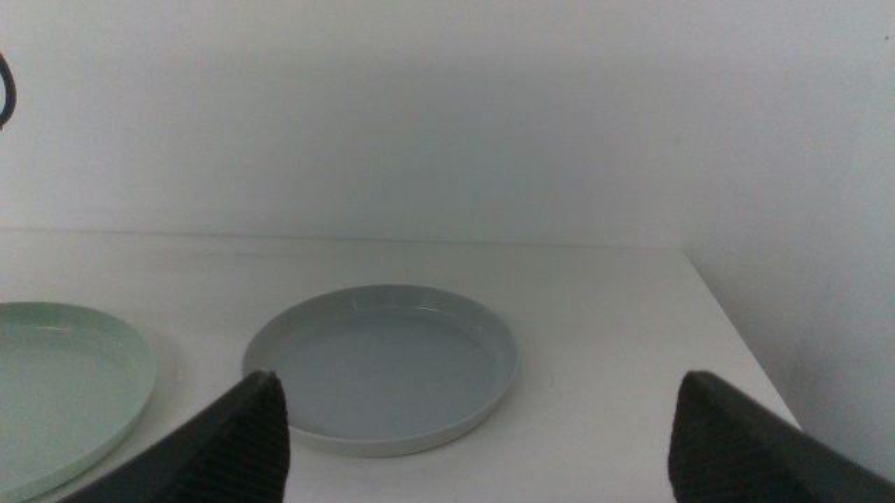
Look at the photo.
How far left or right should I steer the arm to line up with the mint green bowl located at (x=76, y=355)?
269 mm to the left.
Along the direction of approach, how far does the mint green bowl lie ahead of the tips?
293 mm.
